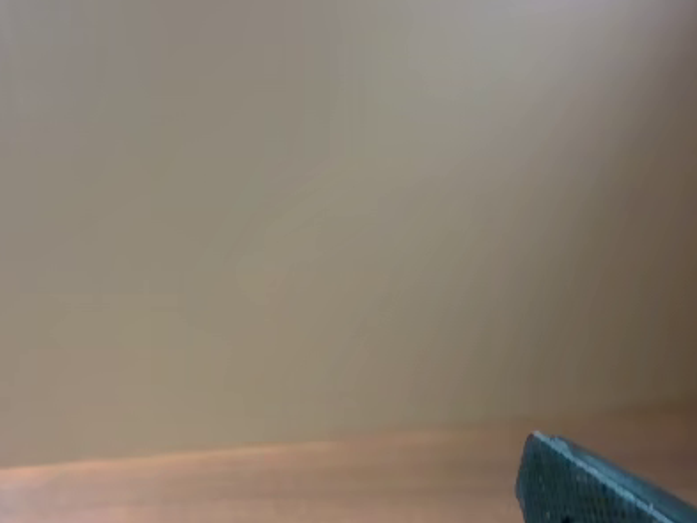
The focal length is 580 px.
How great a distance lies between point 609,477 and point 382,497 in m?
0.54

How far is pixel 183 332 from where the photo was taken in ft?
2.05

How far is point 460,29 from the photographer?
0.57 m

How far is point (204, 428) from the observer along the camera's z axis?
660mm

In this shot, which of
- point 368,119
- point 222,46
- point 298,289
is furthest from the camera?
point 298,289

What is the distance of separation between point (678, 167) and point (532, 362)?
0.814 ft

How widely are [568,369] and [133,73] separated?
566 mm

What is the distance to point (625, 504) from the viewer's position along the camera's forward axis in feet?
0.25

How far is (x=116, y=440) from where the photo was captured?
25.80 inches

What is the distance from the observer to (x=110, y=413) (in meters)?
0.65

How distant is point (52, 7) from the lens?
0.52m

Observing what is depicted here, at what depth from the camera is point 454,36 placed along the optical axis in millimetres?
567

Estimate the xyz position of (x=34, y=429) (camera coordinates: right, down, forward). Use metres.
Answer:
(-0.376, 0.203, 0.644)

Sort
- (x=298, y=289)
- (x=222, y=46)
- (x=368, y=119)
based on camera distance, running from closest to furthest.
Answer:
1. (x=222, y=46)
2. (x=368, y=119)
3. (x=298, y=289)

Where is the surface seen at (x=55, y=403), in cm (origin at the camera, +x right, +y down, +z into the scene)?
(-34.4, 16.8, 63.6)

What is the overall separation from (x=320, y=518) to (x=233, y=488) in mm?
108

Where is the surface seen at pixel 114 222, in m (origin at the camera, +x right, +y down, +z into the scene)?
(-0.250, -0.041, 0.583)

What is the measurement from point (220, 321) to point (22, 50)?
347 mm

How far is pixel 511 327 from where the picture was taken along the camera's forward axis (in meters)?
0.67

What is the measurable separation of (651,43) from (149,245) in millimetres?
534

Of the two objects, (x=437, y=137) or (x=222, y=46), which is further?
(x=437, y=137)

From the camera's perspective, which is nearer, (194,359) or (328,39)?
(328,39)

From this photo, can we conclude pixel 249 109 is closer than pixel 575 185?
Yes
